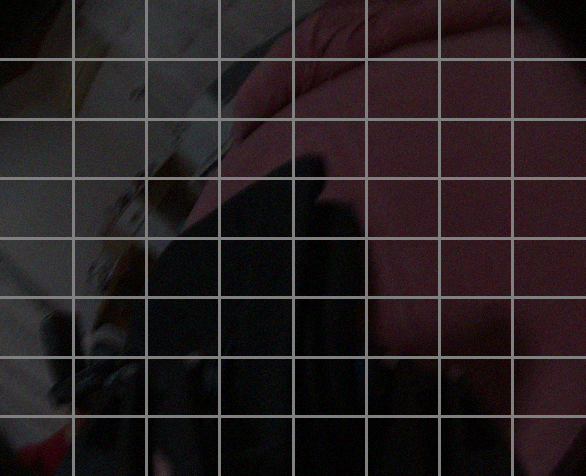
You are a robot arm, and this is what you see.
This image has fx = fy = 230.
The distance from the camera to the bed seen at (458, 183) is 0.12 m.
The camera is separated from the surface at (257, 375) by 0.08 m.
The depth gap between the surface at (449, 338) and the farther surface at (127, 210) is 1.12 m.
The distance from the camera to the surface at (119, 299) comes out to 1.12 m.
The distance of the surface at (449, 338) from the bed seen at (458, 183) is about 0.10 m.
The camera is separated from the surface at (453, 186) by 0.12 m.
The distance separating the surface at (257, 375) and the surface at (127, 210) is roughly 1.60 m.
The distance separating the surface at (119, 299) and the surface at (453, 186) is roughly 1.62 m.
